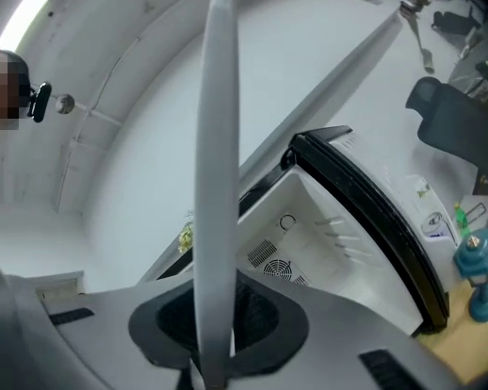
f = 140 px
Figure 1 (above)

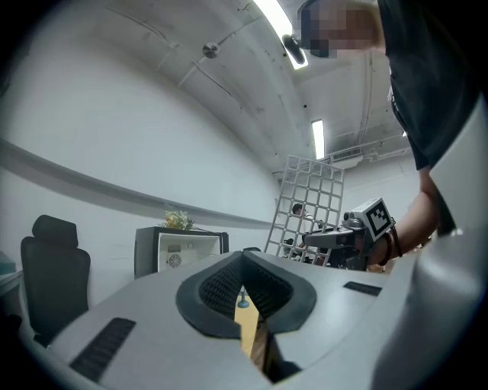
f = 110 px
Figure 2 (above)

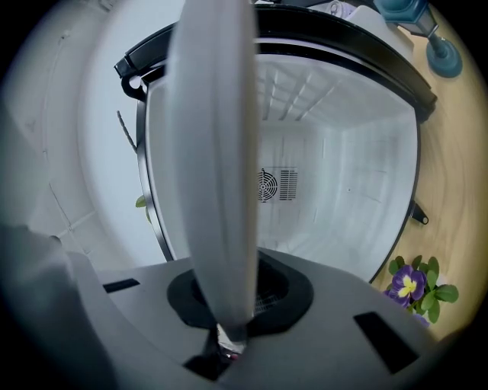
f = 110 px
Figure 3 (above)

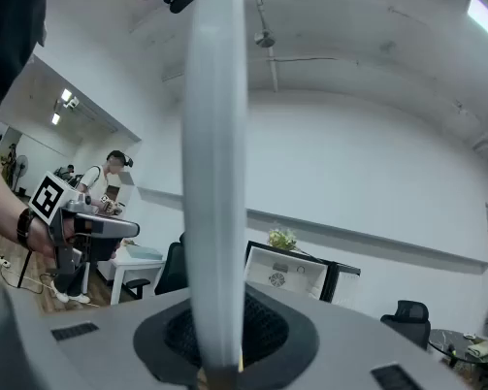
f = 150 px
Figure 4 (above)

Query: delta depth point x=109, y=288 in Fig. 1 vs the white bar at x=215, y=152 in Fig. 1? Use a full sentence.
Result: Point x=109, y=288 in Fig. 1 is farther from the camera than the white bar at x=215, y=152 in Fig. 1 by 955 millimeters.
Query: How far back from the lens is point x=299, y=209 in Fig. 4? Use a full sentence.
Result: Point x=299, y=209 in Fig. 4 lies at roughly 1116 millimeters from the camera.
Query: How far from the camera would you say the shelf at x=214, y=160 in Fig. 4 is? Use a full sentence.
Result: The scene depth at the shelf at x=214, y=160 in Fig. 4 is 55 millimeters.
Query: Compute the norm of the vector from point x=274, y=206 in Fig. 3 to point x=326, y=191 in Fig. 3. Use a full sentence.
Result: Point x=326, y=191 in Fig. 3 lies at a distance from point x=274, y=206 in Fig. 3 of about 172 millimeters.
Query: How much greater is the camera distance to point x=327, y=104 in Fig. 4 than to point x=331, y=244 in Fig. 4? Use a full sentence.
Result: The additional distance from the camera to point x=327, y=104 in Fig. 4, beyond point x=331, y=244 in Fig. 4, is 346 millimeters.
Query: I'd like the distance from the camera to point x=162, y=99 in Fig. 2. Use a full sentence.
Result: The estimated depth of point x=162, y=99 in Fig. 2 from the camera is 910 millimeters.
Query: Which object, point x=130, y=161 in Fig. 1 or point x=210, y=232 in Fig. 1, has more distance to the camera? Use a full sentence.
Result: Comparing point x=130, y=161 in Fig. 1 with point x=210, y=232 in Fig. 1, the object at greater depth is point x=130, y=161 in Fig. 1.
